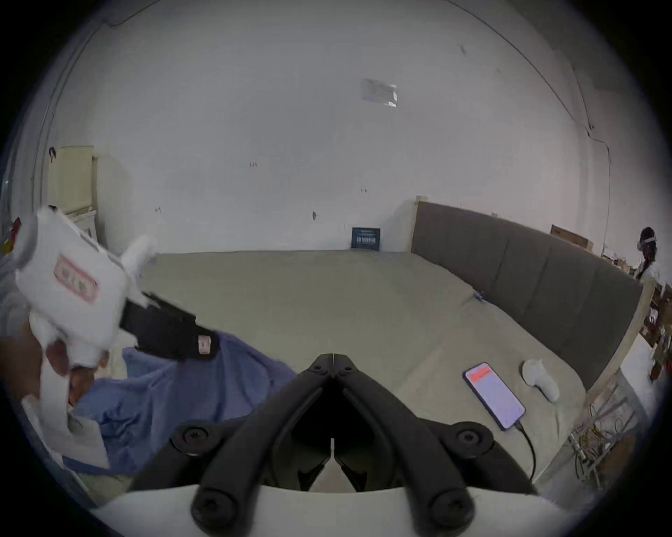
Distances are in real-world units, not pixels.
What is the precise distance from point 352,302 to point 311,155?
806 mm

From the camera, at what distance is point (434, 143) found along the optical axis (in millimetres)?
1002

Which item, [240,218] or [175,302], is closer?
[175,302]

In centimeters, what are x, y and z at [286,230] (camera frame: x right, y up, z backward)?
(-27.2, 21.0, -105.6)

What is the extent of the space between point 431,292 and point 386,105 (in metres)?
1.066

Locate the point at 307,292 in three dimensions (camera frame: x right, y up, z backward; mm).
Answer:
(-91, -73, -618)

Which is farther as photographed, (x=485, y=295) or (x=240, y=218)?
(x=240, y=218)

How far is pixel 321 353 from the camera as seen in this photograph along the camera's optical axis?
38.3 cm

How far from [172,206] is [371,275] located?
1.156 metres

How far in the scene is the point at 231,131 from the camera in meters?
0.795

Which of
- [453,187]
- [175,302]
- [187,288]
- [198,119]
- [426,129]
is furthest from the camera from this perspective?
[453,187]

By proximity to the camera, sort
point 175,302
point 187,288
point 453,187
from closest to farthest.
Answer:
point 175,302
point 187,288
point 453,187

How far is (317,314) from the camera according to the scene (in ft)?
1.674

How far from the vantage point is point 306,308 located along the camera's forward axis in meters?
0.529

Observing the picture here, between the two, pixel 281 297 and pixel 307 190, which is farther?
pixel 307 190

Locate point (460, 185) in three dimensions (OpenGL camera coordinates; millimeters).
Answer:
(866, 579, -1134)

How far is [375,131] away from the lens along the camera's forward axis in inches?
36.80

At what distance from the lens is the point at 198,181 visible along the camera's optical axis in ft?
2.804

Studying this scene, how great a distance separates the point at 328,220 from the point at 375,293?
23.40 inches

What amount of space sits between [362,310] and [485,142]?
1.609 meters

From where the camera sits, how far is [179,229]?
0.918 m

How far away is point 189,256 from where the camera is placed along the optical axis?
34.43 inches

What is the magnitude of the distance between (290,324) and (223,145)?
3.263 feet
